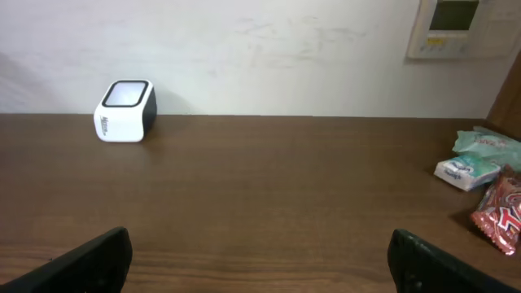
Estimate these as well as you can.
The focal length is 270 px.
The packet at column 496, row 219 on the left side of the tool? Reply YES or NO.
NO.

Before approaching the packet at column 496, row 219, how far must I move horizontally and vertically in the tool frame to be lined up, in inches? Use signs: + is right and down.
11.0, 5.4

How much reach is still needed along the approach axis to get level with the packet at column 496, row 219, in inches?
6.9

